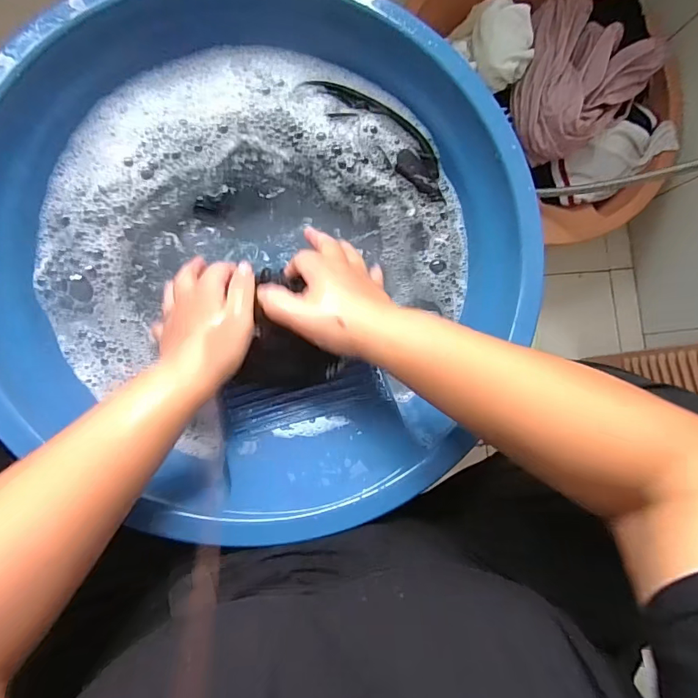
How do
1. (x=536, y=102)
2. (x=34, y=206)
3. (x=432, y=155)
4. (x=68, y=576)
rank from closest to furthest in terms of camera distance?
1. (x=68, y=576)
2. (x=34, y=206)
3. (x=432, y=155)
4. (x=536, y=102)

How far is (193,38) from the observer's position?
17.09 inches

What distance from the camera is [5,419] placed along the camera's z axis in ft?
1.129

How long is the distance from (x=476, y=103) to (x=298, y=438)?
34.4 centimetres

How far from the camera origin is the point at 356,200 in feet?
1.513

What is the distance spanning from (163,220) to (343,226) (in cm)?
17.4

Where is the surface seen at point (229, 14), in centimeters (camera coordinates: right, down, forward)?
(-11.1, -31.0, 42.6)

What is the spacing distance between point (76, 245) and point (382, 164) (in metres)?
0.300

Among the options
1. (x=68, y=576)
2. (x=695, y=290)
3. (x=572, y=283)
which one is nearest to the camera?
(x=68, y=576)

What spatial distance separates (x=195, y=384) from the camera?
31.2 centimetres

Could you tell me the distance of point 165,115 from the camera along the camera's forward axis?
1.432ft

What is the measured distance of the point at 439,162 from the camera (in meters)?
0.475

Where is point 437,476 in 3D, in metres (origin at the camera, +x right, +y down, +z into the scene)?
(0.073, 0.105, 0.374)

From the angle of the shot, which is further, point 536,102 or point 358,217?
point 536,102

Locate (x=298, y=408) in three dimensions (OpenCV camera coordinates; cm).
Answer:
(-4.4, 5.3, 40.6)

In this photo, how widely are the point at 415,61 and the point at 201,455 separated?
0.421 meters

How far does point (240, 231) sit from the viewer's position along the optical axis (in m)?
0.458

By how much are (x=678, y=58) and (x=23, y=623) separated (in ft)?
3.579

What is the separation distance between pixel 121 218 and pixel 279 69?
0.212 meters

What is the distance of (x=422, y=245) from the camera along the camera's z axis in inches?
18.47

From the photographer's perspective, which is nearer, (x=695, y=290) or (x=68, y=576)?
(x=68, y=576)

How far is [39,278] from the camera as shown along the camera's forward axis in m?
0.412

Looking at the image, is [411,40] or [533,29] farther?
[533,29]
